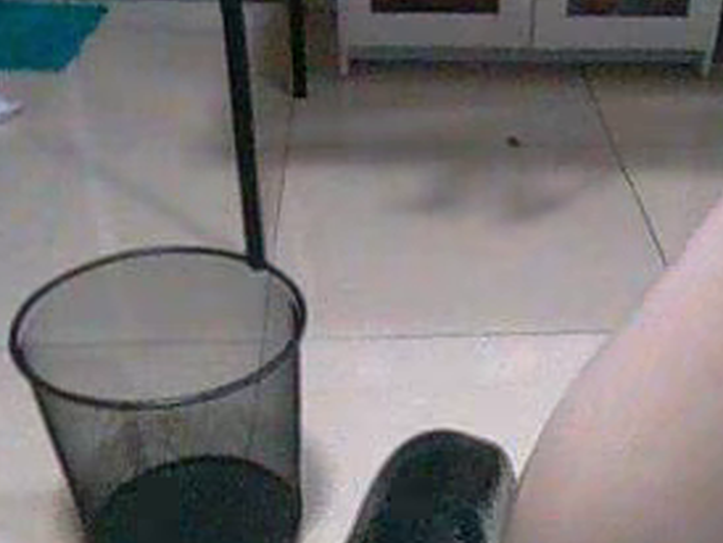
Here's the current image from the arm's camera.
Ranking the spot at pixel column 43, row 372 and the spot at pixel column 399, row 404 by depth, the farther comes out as the spot at pixel column 399, row 404.
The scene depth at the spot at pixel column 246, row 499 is 89.4 centimetres.
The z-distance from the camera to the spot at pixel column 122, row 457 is 85.5 centimetres.
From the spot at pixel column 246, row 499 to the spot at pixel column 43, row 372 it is 19.7 centimetres.
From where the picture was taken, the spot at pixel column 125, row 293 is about 100.2 centimetres away.
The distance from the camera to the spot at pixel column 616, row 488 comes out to 5.8 centimetres.
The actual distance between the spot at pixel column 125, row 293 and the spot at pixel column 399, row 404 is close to 31.9 centimetres.
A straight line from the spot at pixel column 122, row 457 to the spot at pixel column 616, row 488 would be 83.2 centimetres long.
